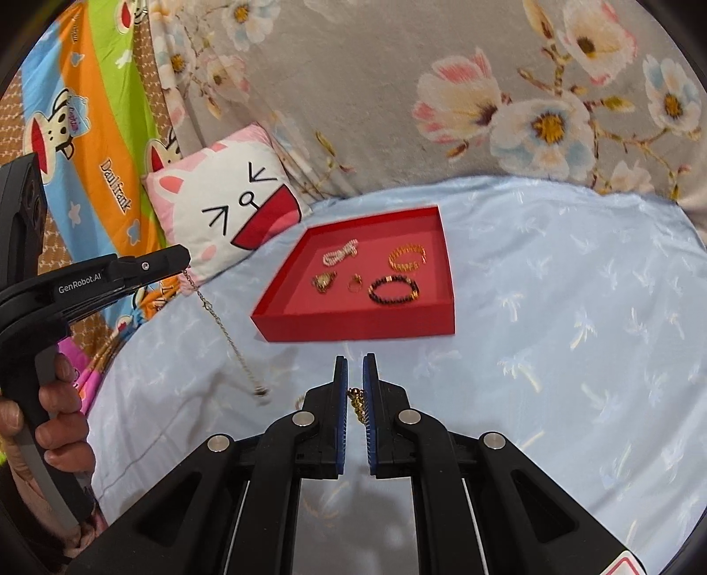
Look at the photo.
How far away from the viewer does point <577, 233> sit? Reply in plain English.

Its depth is about 31.3 cm.

Of point <241, 383> and point <568, 178>, which is a longer way from the camera? Reply in plain English.

I'd go with point <568, 178>.

Please report the distance between the lens and point <402, 383>. Reply in plain English.

Estimated at 25.4 cm.

How far away does point <219, 425> sit from the point where this was shot? Reply in plain English.

26.3 cm or so.

